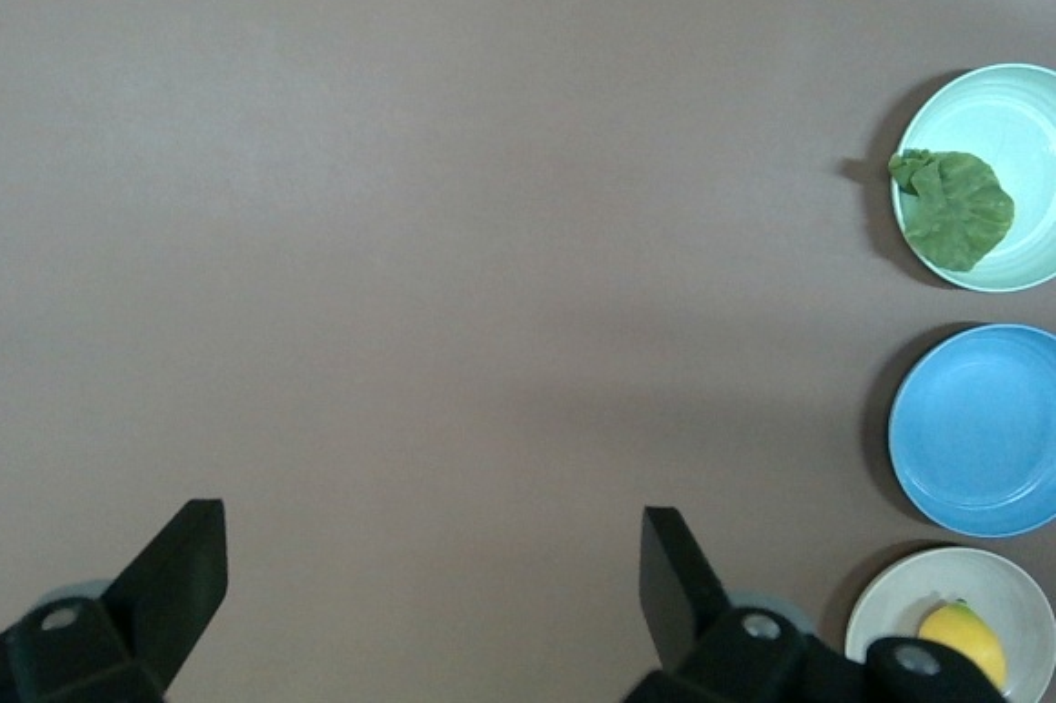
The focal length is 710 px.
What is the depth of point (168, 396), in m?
0.633
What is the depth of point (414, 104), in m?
0.617
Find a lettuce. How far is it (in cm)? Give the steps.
Pixel: (954, 208)
Endpoints: (942, 152), (971, 266)
Apparent size = √((971 − 942)² + (266 − 152)²) = 118 px
Real size ≈ 10.7 cm
Depth = focal length × real size / apparent size = 710 × 10.7 / 118 = 64.4 cm
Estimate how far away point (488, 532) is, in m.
0.651
